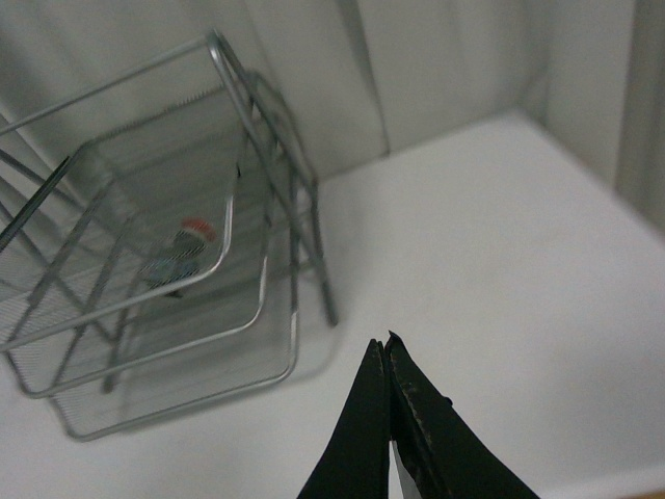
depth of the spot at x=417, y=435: 7.0 centimeters
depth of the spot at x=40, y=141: 52.5 centimeters
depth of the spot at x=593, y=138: 52.3 centimeters
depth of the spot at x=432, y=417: 7.0 centimeters
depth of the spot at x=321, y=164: 60.2 centimeters
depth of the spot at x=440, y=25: 48.5 centimeters
